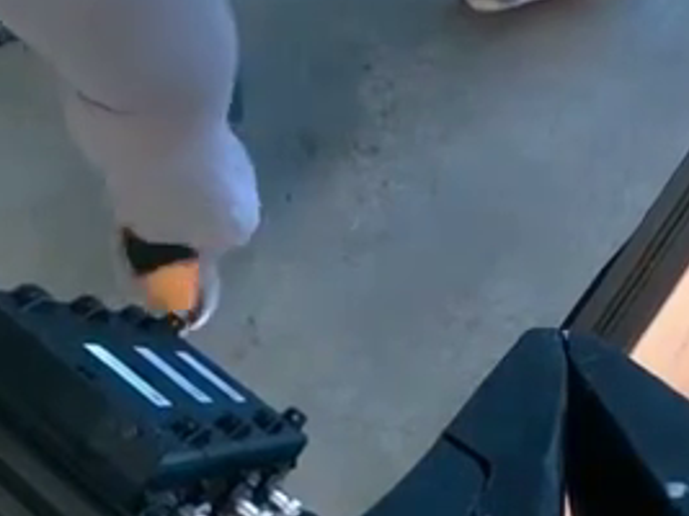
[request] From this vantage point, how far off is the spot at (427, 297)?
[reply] 113.7 centimetres.
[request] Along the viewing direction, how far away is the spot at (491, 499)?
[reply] 6.3 centimetres.
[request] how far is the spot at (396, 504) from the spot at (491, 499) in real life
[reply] 0.7 centimetres.
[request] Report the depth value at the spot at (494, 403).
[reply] 8.1 centimetres.
